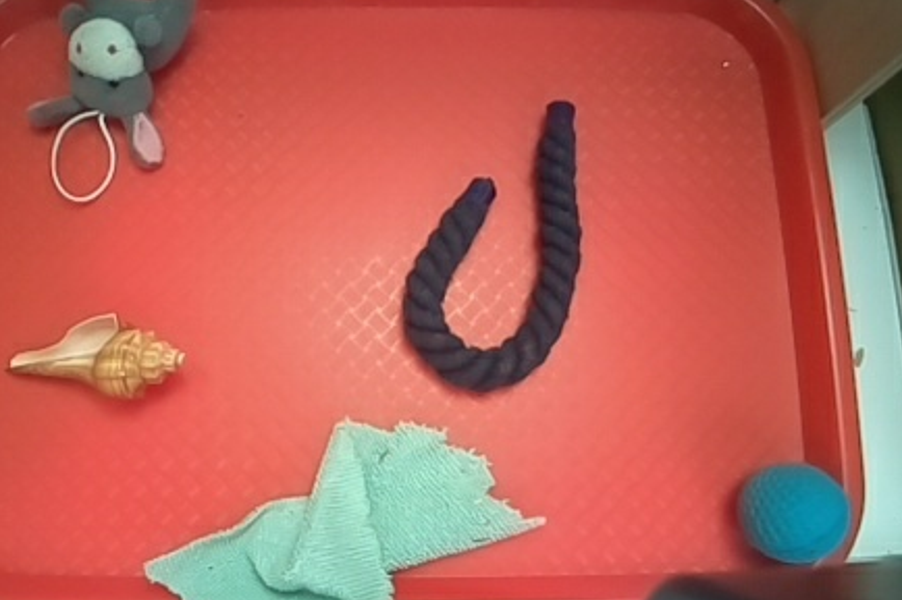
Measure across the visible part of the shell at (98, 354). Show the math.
Physical size: about 3.0 cm
Opposite edges: (90, 386), (109, 314)
Size in the image = sqrt((109 - 90)^2 + (386 - 314)^2) = 74 px
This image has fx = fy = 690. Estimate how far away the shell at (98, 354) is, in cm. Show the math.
Depth = focal length * physical size / size in the image = 690 * 3.0 / 74 = 28.0 cm
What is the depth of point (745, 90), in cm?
30.0
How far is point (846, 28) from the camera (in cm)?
27.0
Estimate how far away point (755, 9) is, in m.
0.295
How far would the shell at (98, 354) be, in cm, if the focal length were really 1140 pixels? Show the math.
Depth = focal length * physical size / size in the image = 1140 * 3.0 / 74 = 46.2 cm
